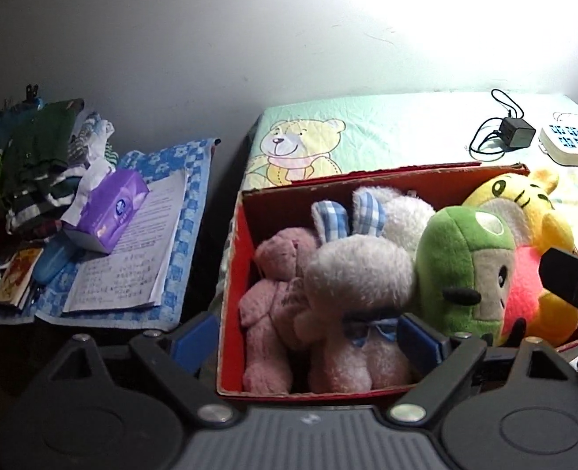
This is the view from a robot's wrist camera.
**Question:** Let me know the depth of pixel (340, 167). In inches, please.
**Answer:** 19.7

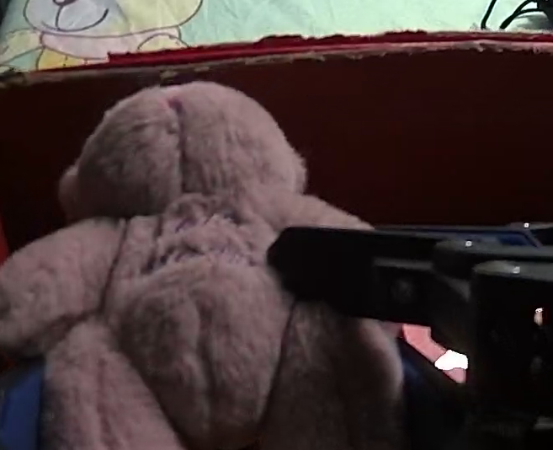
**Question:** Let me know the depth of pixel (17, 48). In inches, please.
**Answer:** 16.5

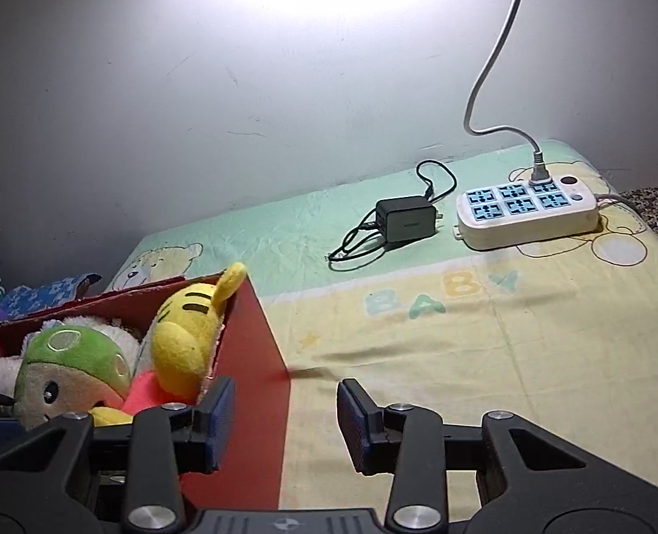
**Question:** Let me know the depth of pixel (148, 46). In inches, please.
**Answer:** 24.1

